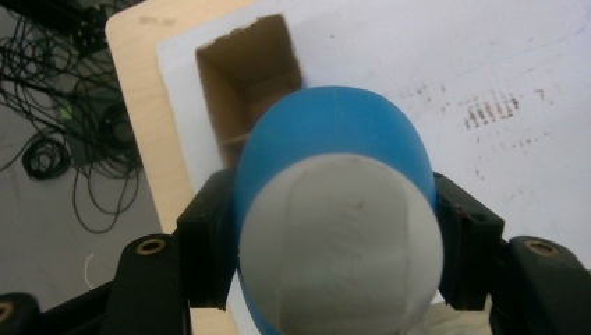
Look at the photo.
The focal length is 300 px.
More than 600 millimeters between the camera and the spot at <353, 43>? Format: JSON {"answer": false}
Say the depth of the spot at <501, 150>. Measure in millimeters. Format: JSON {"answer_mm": 405}
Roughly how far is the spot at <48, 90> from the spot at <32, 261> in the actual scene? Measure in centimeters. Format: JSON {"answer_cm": 83}
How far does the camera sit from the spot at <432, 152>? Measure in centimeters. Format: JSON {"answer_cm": 42}
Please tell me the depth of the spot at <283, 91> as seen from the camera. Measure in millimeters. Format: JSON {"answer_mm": 444}
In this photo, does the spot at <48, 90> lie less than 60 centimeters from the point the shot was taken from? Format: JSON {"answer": false}
